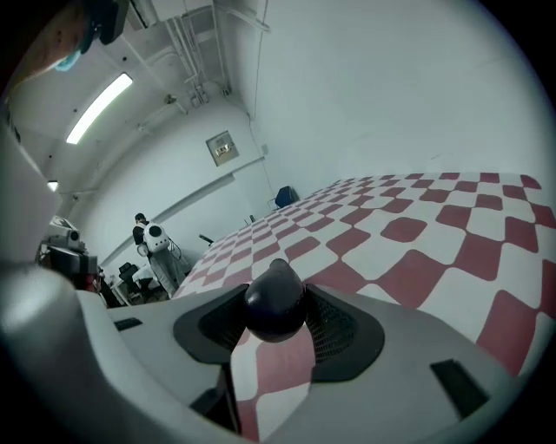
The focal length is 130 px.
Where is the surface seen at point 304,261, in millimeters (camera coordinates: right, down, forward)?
(53, 81, 254)

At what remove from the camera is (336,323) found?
2.43 inches

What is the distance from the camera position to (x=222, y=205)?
2496mm

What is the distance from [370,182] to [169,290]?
2.729 metres

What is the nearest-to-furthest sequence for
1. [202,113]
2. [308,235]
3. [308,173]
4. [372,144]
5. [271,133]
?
[308,235] < [372,144] < [308,173] < [271,133] < [202,113]

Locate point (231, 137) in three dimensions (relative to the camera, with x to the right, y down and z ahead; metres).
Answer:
(-0.889, -1.607, 2.182)

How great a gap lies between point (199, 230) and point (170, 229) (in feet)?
2.195

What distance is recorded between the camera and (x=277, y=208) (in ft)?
8.821

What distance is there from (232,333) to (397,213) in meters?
0.354

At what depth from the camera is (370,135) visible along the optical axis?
469 mm

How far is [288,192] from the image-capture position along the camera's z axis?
1989 mm

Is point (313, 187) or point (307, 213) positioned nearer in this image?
point (307, 213)

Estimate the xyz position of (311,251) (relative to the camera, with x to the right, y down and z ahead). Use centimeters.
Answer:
(7.2, 6.7, 27.3)

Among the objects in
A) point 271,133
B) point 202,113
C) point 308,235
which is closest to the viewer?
point 308,235

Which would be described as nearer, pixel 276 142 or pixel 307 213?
pixel 307 213

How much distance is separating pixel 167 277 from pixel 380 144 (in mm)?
2687

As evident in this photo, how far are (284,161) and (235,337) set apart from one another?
1.890 m

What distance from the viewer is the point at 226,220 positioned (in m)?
2.575

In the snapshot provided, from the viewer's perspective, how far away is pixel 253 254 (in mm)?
393

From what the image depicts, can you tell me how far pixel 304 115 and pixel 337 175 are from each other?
52.1 centimetres

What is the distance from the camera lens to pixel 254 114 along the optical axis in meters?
1.806

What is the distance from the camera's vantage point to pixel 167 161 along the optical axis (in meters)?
1.992

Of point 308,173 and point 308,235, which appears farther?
point 308,173
